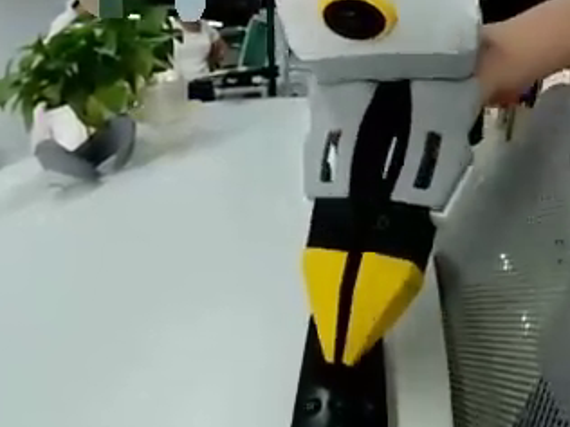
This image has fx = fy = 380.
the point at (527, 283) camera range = 17.6 centimeters
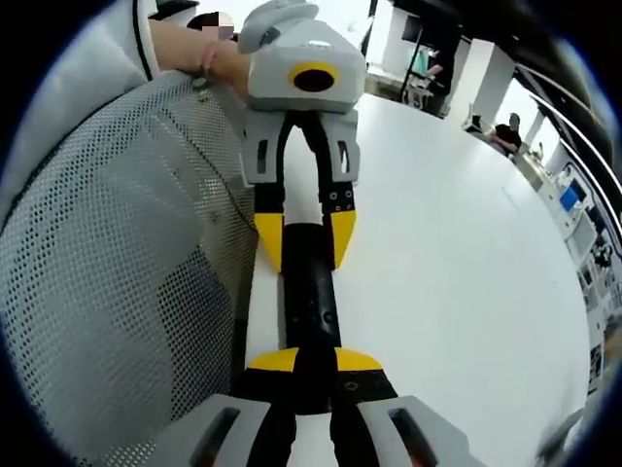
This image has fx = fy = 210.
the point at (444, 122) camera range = 60.5 centimeters
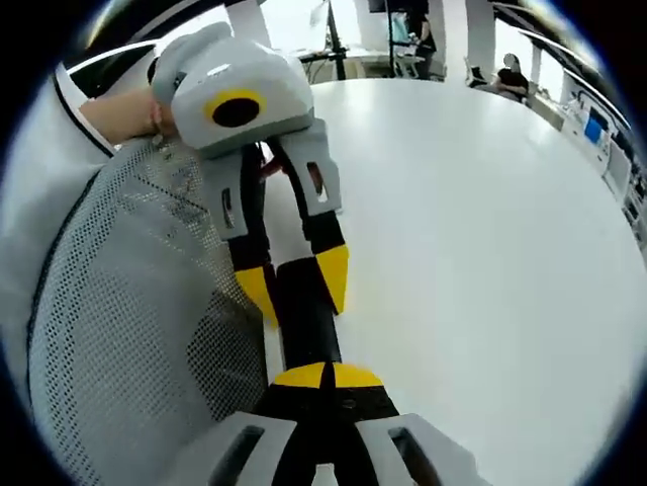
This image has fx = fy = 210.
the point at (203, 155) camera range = 10.9 centimeters
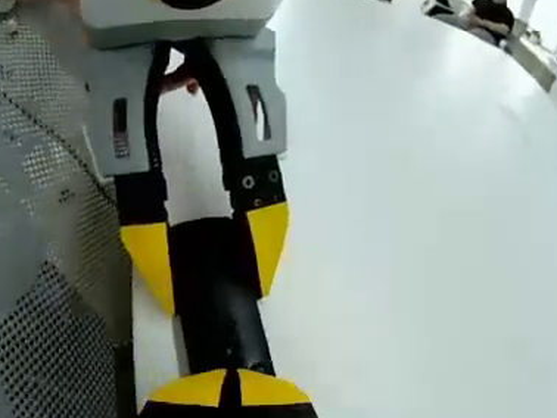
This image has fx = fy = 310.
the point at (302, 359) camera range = 14.6 centimeters
